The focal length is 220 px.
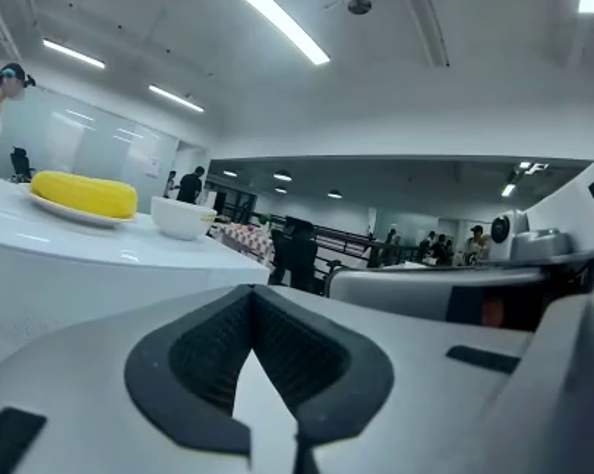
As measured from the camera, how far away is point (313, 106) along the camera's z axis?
10.861ft

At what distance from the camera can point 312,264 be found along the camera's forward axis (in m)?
2.092

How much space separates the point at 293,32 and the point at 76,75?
186.48 inches

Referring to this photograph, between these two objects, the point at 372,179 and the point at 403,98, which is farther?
the point at 372,179

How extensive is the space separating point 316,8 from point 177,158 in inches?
175.87

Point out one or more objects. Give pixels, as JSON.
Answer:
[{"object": "microwave", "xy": [442, 291]}]

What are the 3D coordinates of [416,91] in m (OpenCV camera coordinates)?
(1.693, -1.810, 2.445)

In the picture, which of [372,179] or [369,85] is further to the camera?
[372,179]

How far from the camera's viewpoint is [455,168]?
14.047 ft

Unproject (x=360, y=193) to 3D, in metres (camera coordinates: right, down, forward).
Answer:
(1.396, -0.894, 4.772)

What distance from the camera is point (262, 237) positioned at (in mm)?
2612

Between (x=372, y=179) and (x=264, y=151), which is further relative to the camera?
(x=372, y=179)

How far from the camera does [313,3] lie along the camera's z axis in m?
1.741

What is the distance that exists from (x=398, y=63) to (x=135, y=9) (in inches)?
167.38

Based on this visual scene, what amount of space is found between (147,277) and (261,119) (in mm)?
4555

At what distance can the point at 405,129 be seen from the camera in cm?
261.0

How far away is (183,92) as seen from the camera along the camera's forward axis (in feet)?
13.045

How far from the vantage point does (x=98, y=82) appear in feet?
8.826
